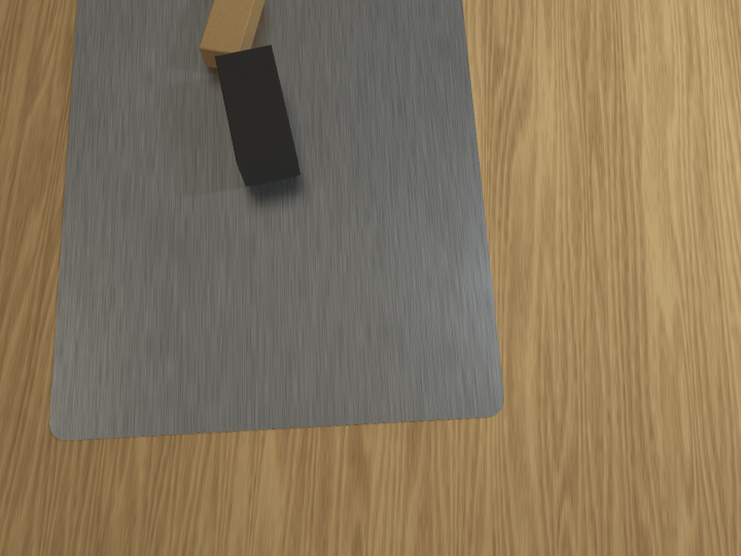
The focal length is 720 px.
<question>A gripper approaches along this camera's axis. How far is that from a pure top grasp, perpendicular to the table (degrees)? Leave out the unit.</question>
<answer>16</answer>
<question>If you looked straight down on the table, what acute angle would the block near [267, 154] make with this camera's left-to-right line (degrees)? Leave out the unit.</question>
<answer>77</answer>
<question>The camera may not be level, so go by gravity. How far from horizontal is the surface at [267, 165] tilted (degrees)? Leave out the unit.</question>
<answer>90</answer>
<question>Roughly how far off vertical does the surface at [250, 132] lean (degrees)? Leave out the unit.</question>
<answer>90</answer>
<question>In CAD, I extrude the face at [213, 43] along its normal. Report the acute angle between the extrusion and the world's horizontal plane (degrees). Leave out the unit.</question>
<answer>89</answer>
